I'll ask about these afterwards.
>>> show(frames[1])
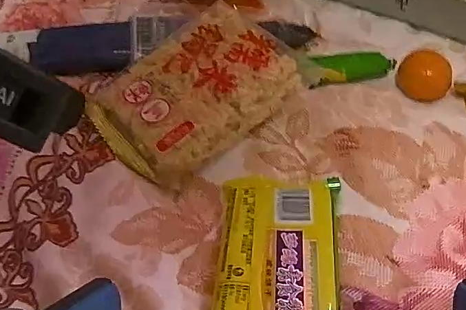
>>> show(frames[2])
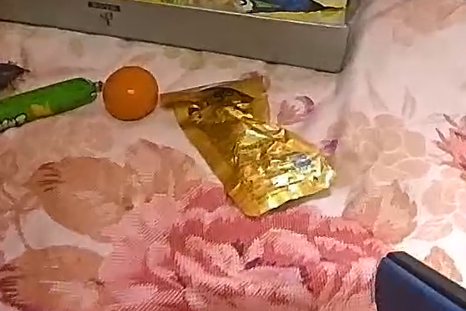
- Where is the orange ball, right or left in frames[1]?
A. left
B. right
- B.
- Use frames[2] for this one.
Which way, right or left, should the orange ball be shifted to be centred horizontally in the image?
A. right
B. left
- A.
